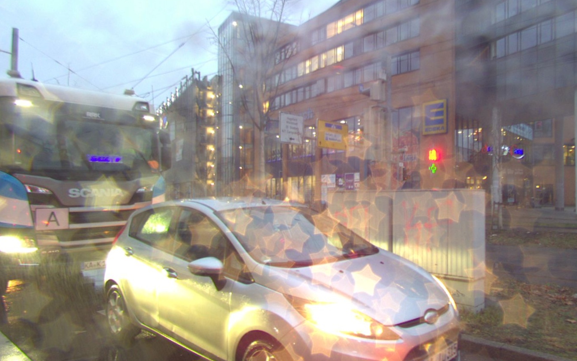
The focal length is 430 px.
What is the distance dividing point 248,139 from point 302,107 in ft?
58.8

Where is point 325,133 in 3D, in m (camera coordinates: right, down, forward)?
(2.88, -3.50, 32.86)

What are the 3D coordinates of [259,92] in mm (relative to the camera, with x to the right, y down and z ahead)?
(-530, -1641, 8246)

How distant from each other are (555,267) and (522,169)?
122 feet

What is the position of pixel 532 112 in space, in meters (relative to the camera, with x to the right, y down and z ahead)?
(24.34, -6.54, 40.60)

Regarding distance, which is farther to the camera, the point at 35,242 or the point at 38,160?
the point at 38,160

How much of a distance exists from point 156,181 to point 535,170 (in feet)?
223

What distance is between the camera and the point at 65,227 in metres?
6.21

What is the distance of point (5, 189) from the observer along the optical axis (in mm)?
5889

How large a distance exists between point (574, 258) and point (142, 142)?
11.0 meters

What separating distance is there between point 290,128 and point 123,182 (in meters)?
24.2

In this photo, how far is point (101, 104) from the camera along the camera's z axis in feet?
22.3

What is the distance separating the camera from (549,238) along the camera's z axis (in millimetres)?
15577

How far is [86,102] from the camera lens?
6.67m

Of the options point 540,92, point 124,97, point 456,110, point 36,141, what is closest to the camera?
point 124,97

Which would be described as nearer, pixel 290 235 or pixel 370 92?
pixel 290 235

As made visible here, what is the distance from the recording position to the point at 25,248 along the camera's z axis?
19.8 feet

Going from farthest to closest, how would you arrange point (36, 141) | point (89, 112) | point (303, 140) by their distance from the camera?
point (303, 140)
point (36, 141)
point (89, 112)

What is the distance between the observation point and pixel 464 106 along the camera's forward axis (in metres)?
39.8

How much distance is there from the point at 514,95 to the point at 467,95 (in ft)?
16.7

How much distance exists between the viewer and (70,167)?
641 cm

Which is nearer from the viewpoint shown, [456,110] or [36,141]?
[36,141]

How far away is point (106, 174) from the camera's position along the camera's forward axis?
646 cm
